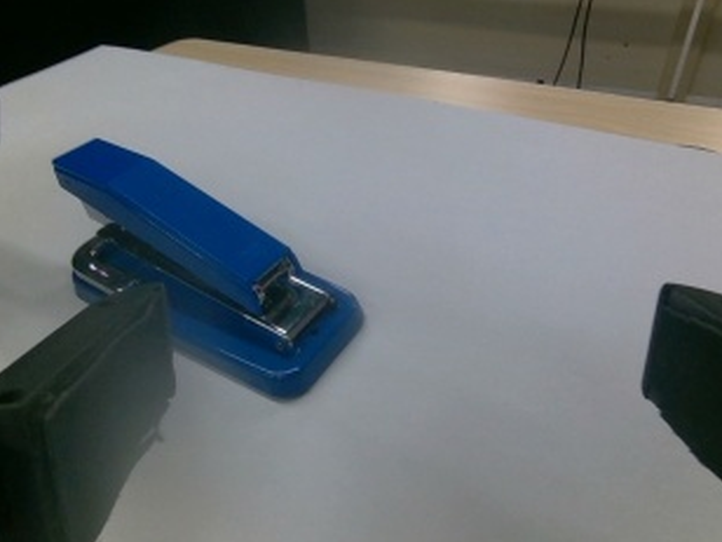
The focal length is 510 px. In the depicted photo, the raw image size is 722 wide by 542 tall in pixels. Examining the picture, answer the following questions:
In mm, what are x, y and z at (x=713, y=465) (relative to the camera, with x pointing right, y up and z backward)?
(55, -30, -78)

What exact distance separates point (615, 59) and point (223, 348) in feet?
4.472

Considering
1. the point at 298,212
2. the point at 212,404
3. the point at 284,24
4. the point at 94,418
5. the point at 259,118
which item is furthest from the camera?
the point at 284,24

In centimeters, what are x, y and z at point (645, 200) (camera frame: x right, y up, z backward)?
(13.2, 3.3, -23.5)

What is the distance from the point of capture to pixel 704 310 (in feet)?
0.260

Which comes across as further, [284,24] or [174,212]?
[284,24]

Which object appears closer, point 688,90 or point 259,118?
point 259,118

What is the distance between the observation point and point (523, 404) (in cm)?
16.4

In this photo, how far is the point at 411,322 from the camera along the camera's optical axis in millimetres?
196

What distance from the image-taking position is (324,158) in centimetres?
29.8

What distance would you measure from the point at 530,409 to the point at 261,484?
0.286ft

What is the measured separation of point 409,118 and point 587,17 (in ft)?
3.740

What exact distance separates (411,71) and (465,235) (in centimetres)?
26.3

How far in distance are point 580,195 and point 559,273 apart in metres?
0.058

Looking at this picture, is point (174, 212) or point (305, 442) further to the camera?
point (174, 212)

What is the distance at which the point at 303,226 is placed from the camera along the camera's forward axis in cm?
25.0

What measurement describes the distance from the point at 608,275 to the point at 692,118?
20.3 centimetres

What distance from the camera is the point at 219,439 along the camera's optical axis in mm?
167

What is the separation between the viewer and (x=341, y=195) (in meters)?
0.267

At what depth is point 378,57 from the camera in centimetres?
153.3

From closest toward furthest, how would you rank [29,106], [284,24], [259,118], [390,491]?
1. [390,491]
2. [259,118]
3. [29,106]
4. [284,24]

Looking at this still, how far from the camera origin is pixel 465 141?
0.967 feet

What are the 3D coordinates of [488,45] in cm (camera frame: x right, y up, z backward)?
(34.0, 60.0, -135.0)
